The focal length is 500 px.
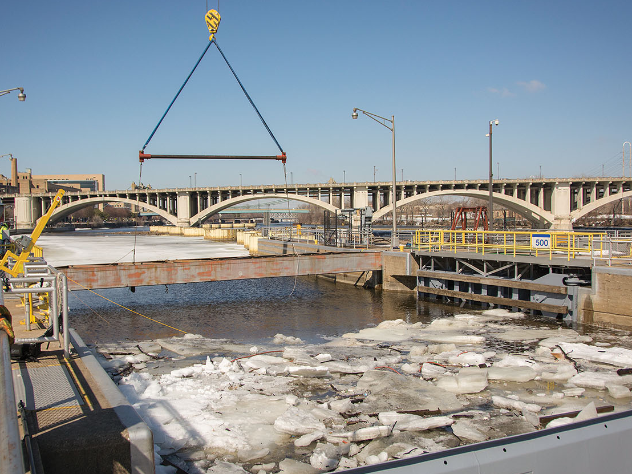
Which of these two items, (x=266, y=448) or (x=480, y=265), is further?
(x=480, y=265)

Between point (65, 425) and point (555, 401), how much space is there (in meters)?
6.59

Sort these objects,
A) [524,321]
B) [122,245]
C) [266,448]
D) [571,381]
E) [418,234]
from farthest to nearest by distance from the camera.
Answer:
1. [122,245]
2. [418,234]
3. [524,321]
4. [571,381]
5. [266,448]

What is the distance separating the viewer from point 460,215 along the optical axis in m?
32.0

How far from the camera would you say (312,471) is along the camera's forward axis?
4.91m

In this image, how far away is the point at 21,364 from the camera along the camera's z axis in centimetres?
568

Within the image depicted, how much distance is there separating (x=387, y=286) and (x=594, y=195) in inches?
2622

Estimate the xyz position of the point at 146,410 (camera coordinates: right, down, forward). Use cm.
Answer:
(-207, 212, 605)

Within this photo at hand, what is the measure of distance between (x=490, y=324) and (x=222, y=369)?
971 cm

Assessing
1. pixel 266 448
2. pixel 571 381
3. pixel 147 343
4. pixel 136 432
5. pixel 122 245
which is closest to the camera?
pixel 136 432

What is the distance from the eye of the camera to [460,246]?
24.6 metres

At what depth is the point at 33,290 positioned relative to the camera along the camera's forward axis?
247 inches

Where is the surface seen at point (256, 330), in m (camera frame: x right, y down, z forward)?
(-1.94, 3.05, 16.30)

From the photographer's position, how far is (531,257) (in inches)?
763

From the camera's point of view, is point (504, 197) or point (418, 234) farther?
point (504, 197)

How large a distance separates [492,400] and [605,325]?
34.3ft

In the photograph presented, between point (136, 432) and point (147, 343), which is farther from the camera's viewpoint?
point (147, 343)

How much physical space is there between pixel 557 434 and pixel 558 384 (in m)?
4.79

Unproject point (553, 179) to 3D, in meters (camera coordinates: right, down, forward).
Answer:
(36.10, -8.64, 78.15)

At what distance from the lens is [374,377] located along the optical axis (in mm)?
8023

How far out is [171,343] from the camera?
1085 cm

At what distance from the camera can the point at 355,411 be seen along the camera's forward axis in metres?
6.63

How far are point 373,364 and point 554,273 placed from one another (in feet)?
38.5
